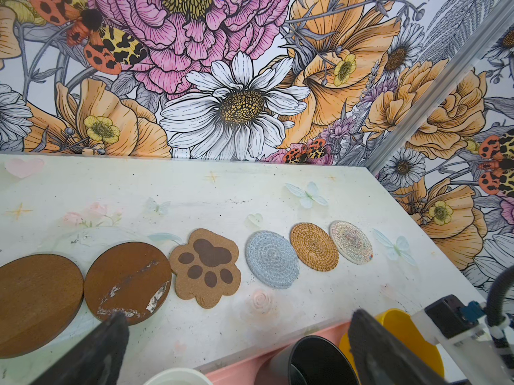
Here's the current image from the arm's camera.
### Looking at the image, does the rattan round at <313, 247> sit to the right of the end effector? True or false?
true

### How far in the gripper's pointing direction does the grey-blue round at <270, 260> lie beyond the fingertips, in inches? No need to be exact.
10 in

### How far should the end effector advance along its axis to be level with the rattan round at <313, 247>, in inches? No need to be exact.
12 in

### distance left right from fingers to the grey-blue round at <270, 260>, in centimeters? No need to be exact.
6 cm right

